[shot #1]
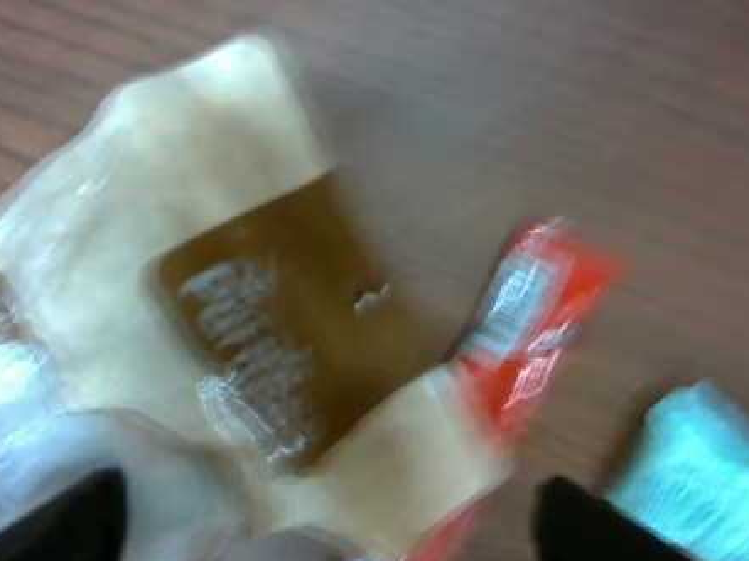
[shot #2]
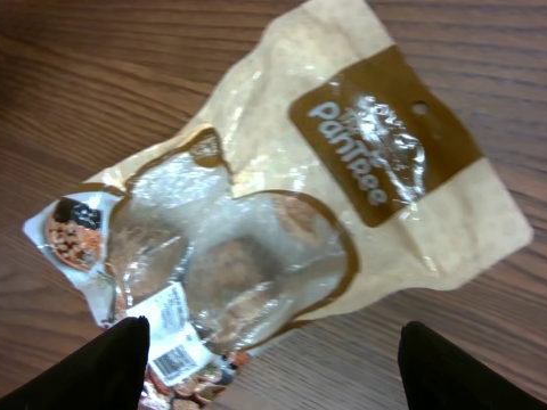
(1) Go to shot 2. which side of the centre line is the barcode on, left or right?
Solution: left
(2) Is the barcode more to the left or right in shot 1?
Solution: right
